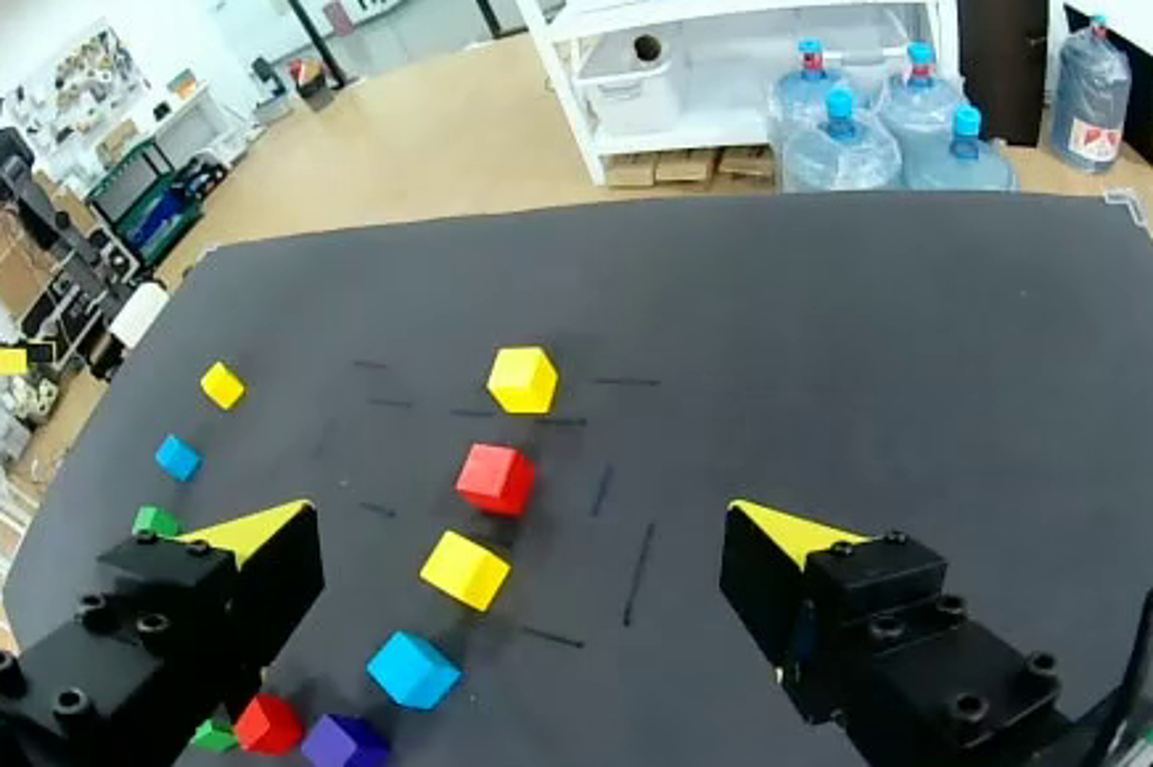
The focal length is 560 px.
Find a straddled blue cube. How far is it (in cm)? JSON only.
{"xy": [408, 665], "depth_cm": 23.5}
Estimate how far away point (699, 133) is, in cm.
153.8
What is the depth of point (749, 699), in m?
0.195
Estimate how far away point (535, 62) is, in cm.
296.4
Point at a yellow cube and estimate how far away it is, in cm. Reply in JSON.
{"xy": [461, 569], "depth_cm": 26.6}
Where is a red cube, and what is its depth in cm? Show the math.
Location: (498, 477)
Endpoints: (463, 465), (527, 491)
Size in the image = √((527 - 463)² + (491 - 465)²) = 69 px
Actual size ≈ 3.9 cm
Distance = focal length × actual size / size in the image = 560 × 3.9 / 69 = 31.7 cm
